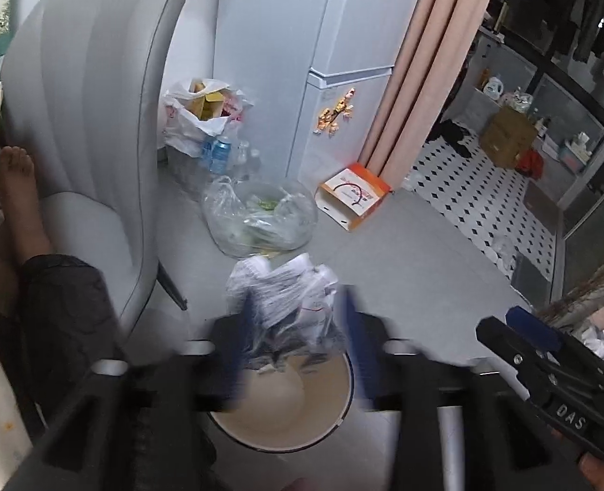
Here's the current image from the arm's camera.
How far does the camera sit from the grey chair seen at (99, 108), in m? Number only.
0.337

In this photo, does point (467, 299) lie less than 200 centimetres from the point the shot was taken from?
yes

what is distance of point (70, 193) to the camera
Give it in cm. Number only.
47.6

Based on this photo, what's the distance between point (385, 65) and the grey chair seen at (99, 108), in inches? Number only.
36.3

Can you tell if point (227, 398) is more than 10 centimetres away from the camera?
no

